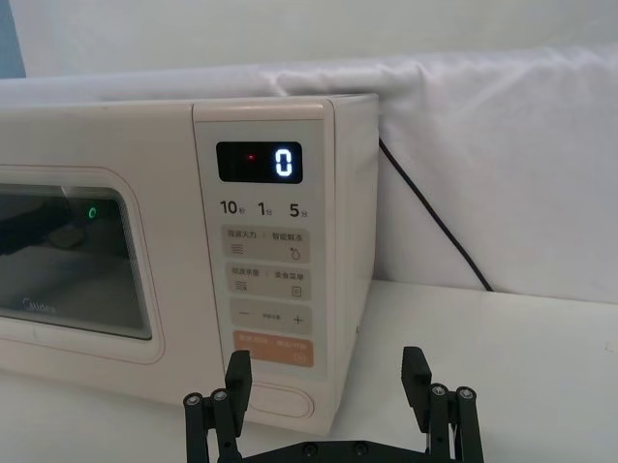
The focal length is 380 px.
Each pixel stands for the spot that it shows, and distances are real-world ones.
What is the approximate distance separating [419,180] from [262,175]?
31.7cm

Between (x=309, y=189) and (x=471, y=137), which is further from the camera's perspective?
(x=471, y=137)

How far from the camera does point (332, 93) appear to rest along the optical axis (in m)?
0.474

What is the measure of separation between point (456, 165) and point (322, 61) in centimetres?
21.1

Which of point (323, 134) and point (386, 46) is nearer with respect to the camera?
point (323, 134)

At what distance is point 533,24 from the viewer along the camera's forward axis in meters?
0.497

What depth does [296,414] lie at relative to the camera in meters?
0.282

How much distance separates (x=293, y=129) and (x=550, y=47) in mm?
365

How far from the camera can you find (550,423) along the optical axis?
0.304 metres

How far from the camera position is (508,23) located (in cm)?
50.5

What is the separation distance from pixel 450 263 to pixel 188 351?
0.372 metres

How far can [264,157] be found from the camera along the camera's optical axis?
22.1cm

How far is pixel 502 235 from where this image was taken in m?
0.483

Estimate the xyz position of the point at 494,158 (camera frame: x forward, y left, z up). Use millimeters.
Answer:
(451, -221, 87)

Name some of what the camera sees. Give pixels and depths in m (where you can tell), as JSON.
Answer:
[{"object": "orange key", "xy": [278, 351], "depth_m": 0.265}, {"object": "black cable", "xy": [438, 221]}, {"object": "white cloth backdrop", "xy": [503, 164], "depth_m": 0.450}]

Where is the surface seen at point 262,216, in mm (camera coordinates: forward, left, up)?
(234, 29, 9)

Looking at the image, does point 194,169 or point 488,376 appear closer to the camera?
point 194,169

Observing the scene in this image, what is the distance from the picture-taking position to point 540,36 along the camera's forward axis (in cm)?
49.8
